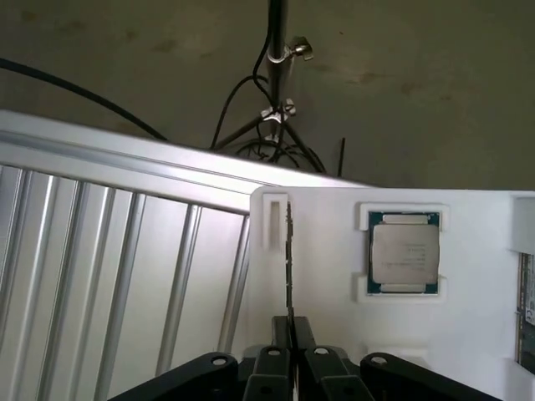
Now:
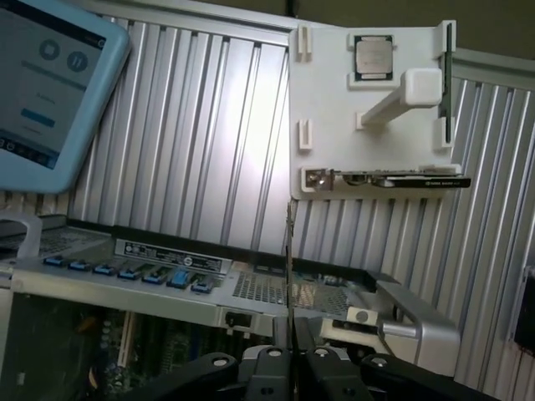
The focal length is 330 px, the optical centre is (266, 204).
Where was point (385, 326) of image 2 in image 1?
out of view
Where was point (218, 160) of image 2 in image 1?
out of view
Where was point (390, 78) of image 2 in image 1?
[434, 291]
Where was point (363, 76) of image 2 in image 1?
[383, 287]
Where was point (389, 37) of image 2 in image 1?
[435, 216]
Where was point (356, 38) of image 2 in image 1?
[373, 215]
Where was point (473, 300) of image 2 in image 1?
out of view
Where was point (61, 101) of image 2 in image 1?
out of view
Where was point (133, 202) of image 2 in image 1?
out of view
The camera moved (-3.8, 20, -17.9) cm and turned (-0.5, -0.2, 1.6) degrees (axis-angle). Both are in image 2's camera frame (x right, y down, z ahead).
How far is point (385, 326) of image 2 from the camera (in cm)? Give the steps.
In image 1: out of view, so can't triangulate
Estimated depth ~ 25.5 cm
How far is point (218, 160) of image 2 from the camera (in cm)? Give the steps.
In image 1: out of view, so can't triangulate
Estimated depth ~ 41.0 cm
